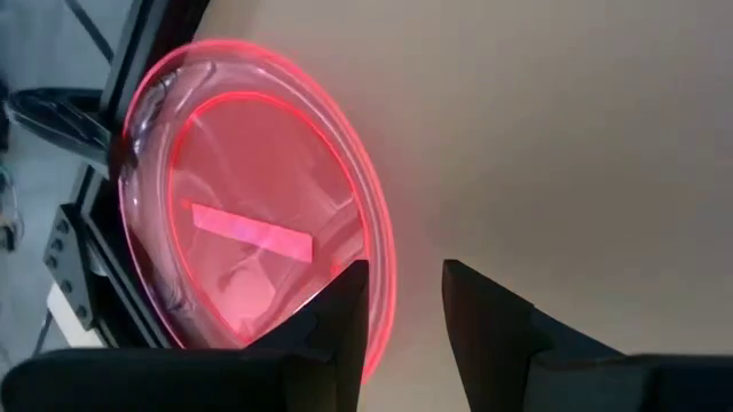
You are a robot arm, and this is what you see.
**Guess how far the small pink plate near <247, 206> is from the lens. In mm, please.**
About 163 mm from the camera.

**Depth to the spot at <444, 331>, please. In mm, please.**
I'd say 127 mm.

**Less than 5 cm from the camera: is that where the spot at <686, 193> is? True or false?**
false

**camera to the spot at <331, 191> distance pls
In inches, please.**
The depth is 5.5 in.

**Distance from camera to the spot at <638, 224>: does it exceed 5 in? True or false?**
false

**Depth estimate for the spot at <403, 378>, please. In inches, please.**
That's 5.5 in.

